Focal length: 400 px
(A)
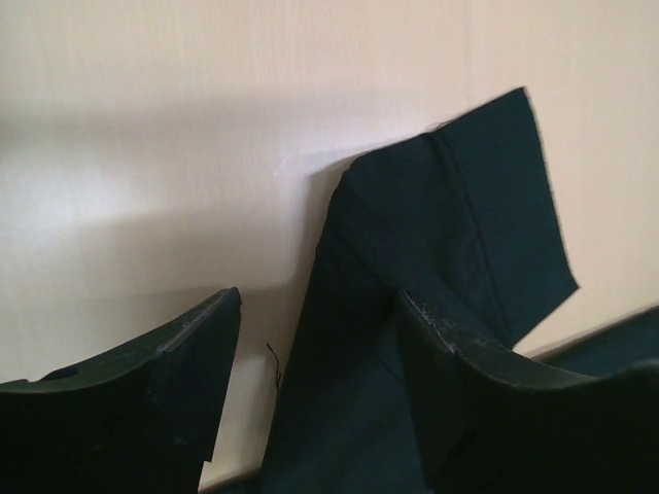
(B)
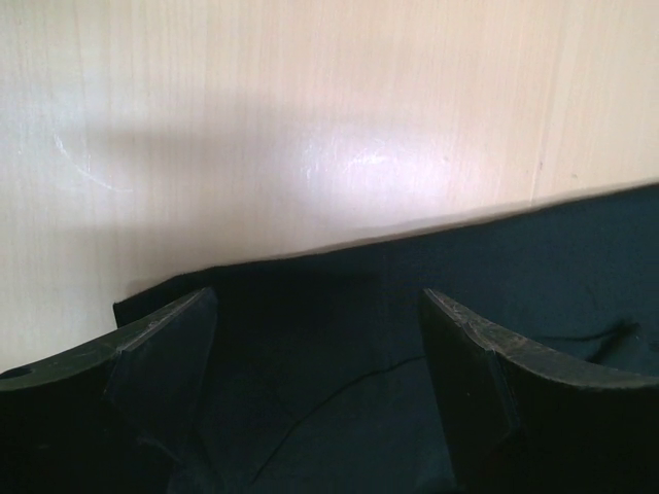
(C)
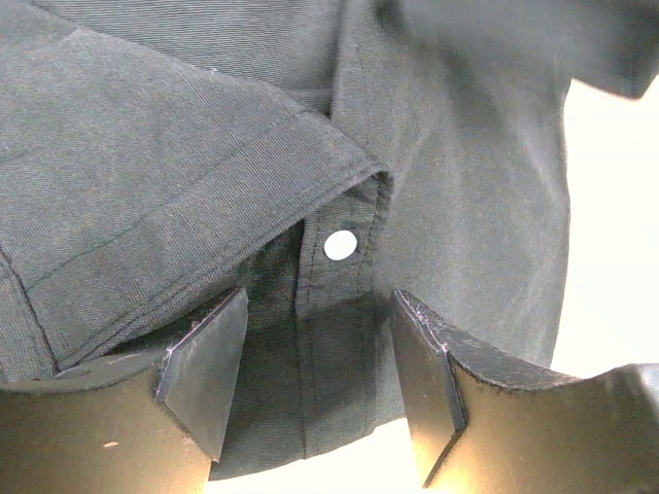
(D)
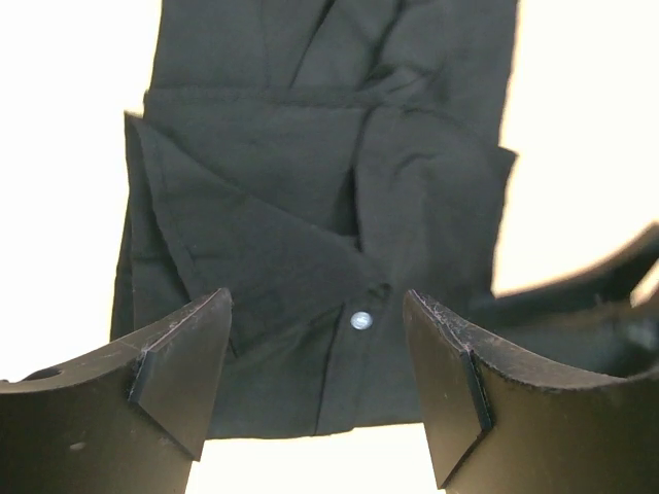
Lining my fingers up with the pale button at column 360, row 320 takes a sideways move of 2.5 cm to the right.
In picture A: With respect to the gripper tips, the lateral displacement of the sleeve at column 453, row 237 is 6.0 cm to the right.
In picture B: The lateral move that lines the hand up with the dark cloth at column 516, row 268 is 9.5 cm to the right.
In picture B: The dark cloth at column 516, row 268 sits 19.5 cm from the camera.
